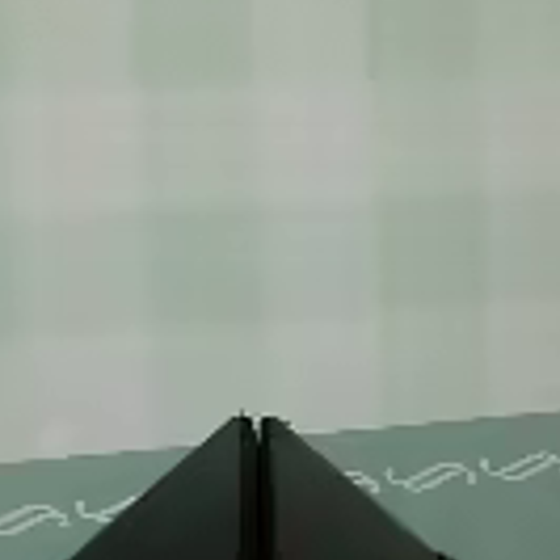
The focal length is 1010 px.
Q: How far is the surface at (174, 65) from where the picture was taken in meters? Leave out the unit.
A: 0.332
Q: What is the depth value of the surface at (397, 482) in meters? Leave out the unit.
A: 0.346
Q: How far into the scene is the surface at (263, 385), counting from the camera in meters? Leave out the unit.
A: 0.337
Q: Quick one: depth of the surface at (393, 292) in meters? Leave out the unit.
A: 0.345
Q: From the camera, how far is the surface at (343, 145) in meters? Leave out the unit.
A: 0.342
